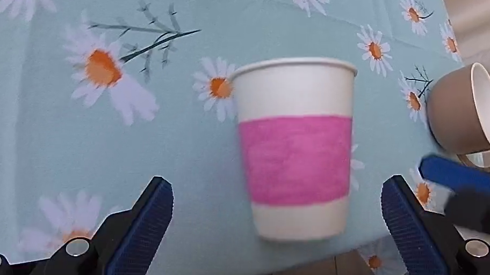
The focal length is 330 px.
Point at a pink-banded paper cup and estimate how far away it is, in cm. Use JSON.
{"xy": [294, 106], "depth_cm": 15.8}
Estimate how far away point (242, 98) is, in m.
0.170
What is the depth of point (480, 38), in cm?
83.7
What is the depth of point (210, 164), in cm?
18.8
